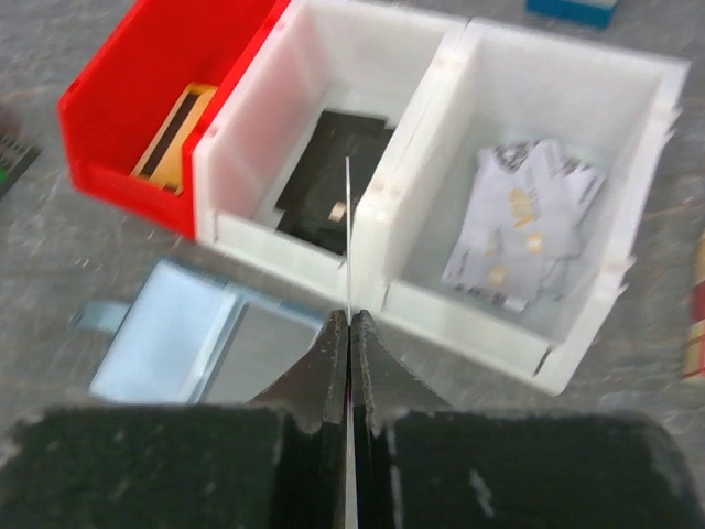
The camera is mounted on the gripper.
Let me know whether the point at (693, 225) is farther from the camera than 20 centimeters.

yes

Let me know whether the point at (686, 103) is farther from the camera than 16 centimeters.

yes

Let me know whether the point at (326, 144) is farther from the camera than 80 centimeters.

no

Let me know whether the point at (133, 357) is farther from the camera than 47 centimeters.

no

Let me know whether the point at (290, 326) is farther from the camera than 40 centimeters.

no

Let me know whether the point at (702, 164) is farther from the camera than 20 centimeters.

yes

